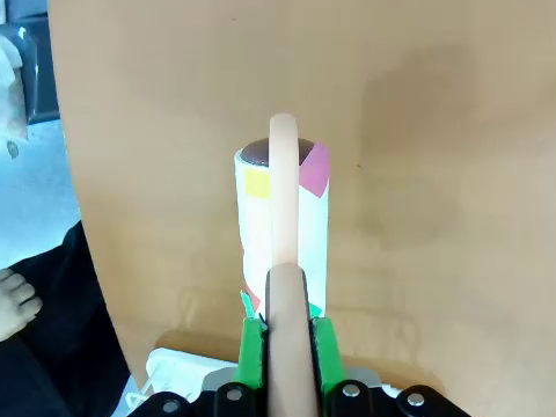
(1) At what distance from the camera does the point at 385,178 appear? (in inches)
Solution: about 11.3 in
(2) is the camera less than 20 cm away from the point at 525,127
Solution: no
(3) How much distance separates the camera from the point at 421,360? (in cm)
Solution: about 34.3 cm
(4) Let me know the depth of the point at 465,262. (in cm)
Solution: about 29.3 cm
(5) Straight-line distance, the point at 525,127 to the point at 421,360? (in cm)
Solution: about 22.0 cm
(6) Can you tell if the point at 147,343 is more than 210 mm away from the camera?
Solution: yes
